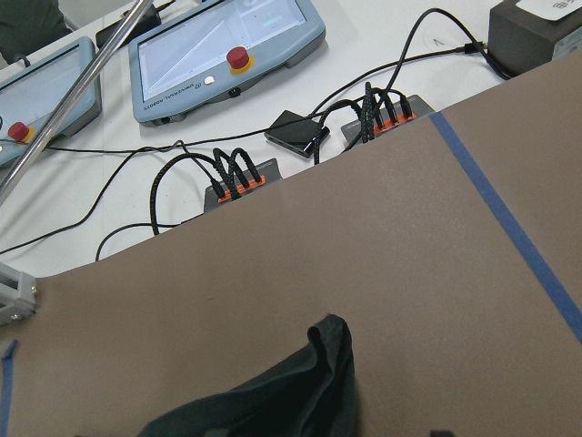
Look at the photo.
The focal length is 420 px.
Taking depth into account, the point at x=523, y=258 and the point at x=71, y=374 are 0.336 m apart.
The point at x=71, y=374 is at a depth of 0.324 m.
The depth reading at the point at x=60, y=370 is 0.329 m.
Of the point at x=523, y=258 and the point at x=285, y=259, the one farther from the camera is the point at x=285, y=259.
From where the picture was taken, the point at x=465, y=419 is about 0.231 m away.
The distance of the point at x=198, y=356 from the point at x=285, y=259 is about 0.092 m.
